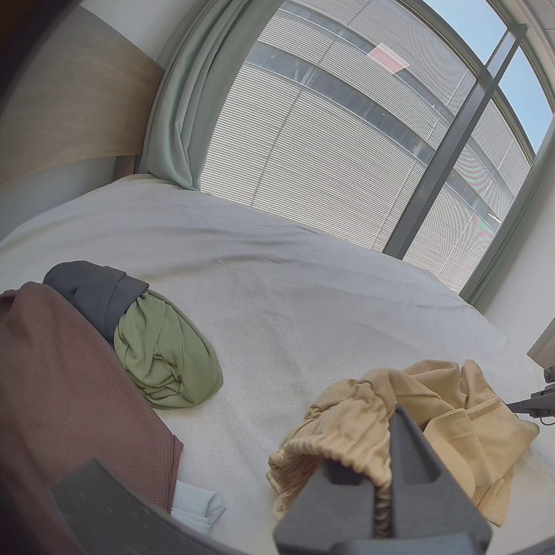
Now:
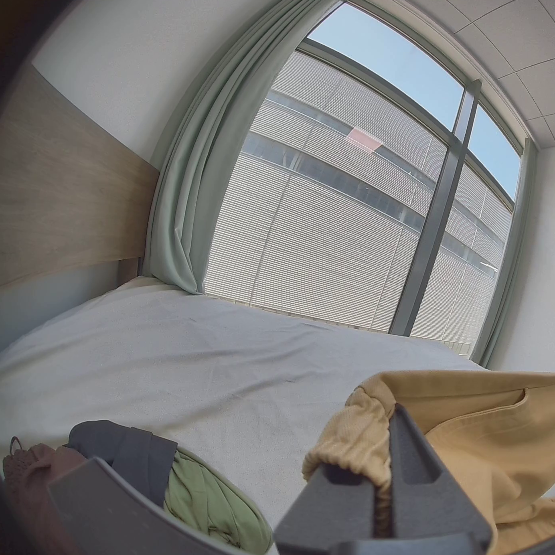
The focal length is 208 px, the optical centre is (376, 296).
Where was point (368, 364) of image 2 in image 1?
[356, 267]
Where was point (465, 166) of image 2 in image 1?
[492, 103]
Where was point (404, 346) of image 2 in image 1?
[395, 265]
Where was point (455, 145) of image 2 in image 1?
[486, 79]
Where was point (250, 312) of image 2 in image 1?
[244, 208]
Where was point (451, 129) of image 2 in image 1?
[485, 63]
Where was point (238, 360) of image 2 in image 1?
[225, 238]
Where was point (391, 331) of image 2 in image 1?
[384, 252]
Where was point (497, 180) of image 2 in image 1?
[524, 130]
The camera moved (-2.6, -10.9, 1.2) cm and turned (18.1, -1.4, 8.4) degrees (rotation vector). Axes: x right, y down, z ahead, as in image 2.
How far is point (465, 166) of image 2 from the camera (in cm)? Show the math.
Match in image 1: (492, 103)
Lens distortion: too large to triangulate
Depth by eye ≈ 158.3 cm
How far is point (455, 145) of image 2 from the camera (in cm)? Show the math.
Match in image 1: (486, 79)
Lens distortion: too large to triangulate
Depth by eye ≈ 145.2 cm
